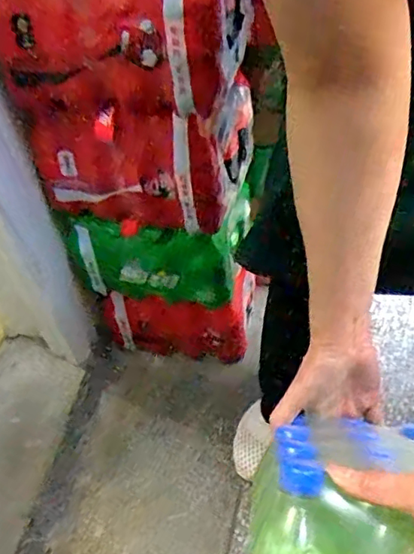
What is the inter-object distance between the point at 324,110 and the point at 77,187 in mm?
381

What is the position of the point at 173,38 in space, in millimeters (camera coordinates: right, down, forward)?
(-34, -220, 555)

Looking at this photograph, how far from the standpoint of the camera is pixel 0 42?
61.8cm

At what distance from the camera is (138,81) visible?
0.606 metres

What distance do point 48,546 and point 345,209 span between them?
64.6 cm

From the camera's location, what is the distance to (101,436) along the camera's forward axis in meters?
0.907

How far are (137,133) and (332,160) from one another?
26.2cm

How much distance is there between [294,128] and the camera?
0.473m

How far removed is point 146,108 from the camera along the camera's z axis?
0.629m

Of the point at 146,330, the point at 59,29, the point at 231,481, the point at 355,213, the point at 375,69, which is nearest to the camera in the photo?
the point at 375,69

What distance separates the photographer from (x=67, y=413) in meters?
0.902

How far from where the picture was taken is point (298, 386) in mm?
524

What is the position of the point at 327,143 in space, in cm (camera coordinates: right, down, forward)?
(9.5, -10.5, 47.4)

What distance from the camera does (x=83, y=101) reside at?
25.96 inches

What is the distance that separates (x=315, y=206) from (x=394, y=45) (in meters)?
0.127

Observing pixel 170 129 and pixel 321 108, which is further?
pixel 170 129

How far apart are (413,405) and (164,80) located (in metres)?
0.643

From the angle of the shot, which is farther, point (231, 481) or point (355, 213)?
point (231, 481)

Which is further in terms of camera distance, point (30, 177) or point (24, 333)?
point (24, 333)

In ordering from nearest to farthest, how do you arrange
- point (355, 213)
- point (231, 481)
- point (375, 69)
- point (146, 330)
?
1. point (375, 69)
2. point (355, 213)
3. point (231, 481)
4. point (146, 330)

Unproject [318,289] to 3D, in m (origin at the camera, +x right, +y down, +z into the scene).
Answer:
(0.101, 0.013, 0.520)

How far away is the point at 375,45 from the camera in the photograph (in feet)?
1.448

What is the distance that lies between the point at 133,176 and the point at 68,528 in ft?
1.752
